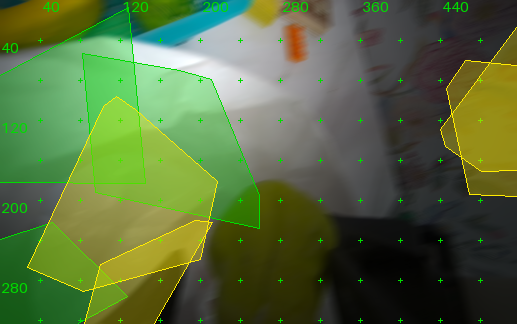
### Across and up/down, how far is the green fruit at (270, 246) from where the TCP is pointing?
0.8 centimetres right, then 1.8 centimetres up

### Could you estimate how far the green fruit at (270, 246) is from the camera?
8.1 centimetres

